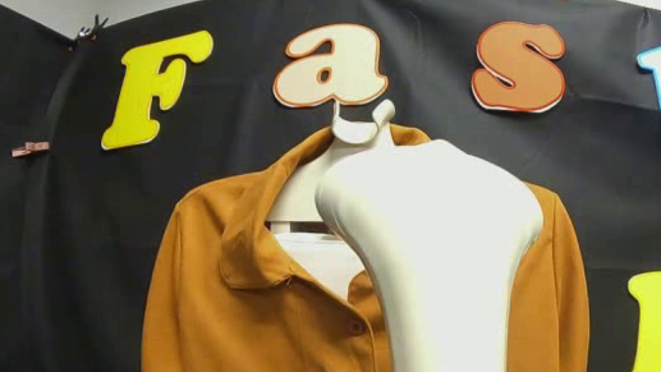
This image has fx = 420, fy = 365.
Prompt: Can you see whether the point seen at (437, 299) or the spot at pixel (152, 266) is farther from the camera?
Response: the spot at pixel (152, 266)

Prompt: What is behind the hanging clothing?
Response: A black fabric-like backdrop

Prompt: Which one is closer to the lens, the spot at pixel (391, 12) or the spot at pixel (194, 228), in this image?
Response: the spot at pixel (194, 228)

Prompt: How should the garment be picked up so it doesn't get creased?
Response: Lift it gently by its hanger or support at the top, keeping the fabric hanging freely.

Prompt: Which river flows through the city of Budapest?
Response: The Danube flows through Budapest.

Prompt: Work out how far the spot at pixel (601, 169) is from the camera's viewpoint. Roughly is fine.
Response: 0.69 m

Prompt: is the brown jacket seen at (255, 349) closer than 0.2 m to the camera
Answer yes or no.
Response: no

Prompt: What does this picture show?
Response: A brown collared jacket hangs in front of a black backdrop decorated with colourful cut-out letters, with a smooth white object in front of it.

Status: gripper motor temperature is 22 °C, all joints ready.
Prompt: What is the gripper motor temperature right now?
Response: The gripper motor temperature is 22 °C.

